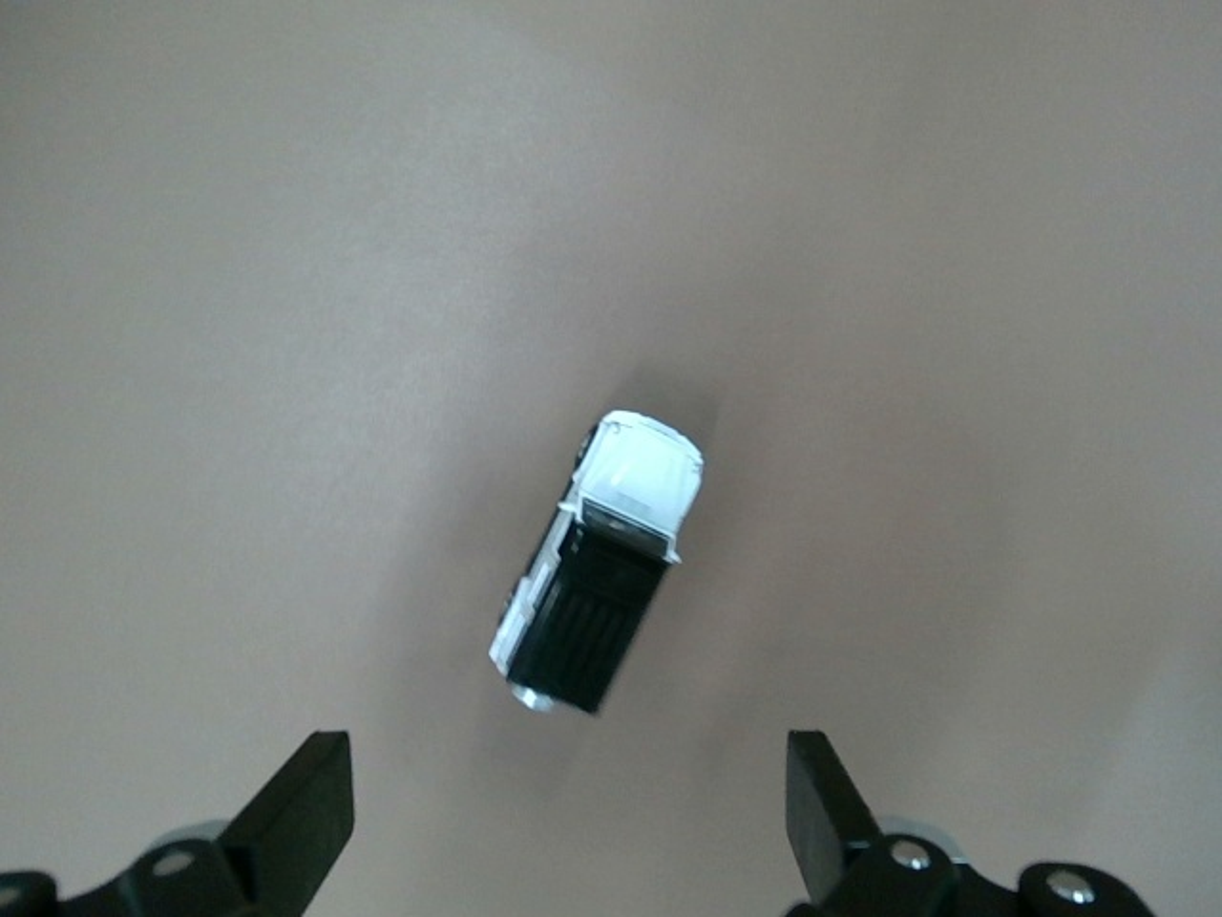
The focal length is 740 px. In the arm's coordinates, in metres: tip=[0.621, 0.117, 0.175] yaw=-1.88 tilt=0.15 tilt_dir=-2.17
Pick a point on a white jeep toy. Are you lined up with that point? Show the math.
White jeep toy: at (594, 568)
Going straight down, the gripper lands at: (544, 576)
Gap right in the image ≈ 0.020 m
Gap up in the image ≈ 0.003 m
Image right, in the arm's axes = (cos(yaw), sin(yaw)) = (cos(-1.88), sin(-1.88)) = (-0.304, -0.953)
Image up, in the arm's axes = (-sin(yaw), cos(yaw)) = (0.953, -0.304)
Move = gap right × image right + gap up × image up = 0.020 × (-0.304, -0.953) + 0.003 × (0.953, -0.304) = (-0.003, -0.020) m
Goal = tip + move = (0.621, 0.117) + (-0.003, -0.020) = (0.618, 0.097) m
Length of the move = √((-0.003)² + (-0.020)²) = 0.02022 m
Lined up (within 0.02 m)? 0.02022 ≥ 0.02, so no
